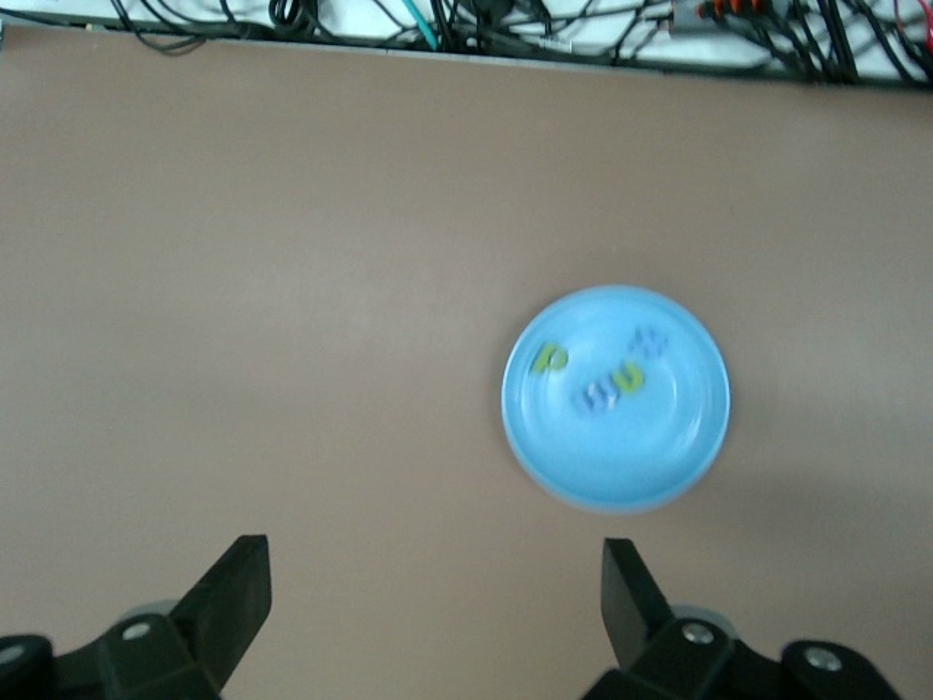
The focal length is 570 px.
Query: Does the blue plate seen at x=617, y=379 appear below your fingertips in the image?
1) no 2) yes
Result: 1
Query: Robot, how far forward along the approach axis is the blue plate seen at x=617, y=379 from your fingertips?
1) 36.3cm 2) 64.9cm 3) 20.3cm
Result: 1
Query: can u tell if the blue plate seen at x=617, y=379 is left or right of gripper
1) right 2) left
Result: 1
